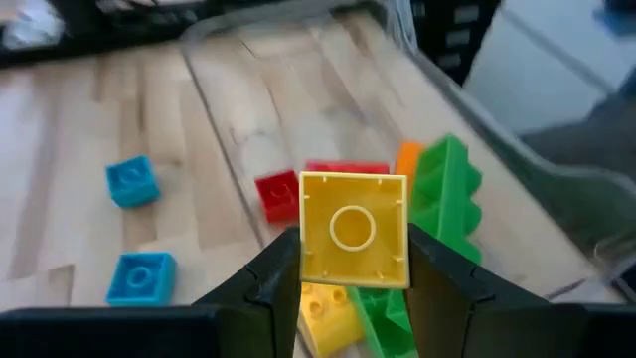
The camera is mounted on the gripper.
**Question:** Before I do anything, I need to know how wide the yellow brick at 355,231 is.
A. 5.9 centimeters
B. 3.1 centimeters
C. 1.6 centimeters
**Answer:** B. 3.1 centimeters

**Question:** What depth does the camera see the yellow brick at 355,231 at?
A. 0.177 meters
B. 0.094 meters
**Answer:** B. 0.094 meters

